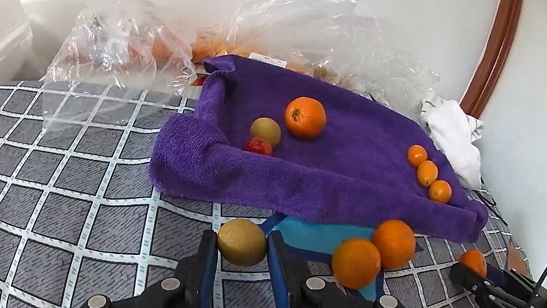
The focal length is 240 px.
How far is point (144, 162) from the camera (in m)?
0.171
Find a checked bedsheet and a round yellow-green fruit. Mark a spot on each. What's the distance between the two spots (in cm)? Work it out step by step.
Checked bedsheet: at (47, 217), depth ≈ 11.9 cm
Round yellow-green fruit: at (241, 243), depth ≈ 10.8 cm
Difference across the image ≈ 12.5 cm
Depth difference = 11.9 − 10.8 = 1.1 cm
Straight-line distance = √(difference across the image² + depth difference²) = √(12.5² + 1.1²) = 12.5 cm
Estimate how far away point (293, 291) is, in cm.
7.2
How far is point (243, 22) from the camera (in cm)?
33.0
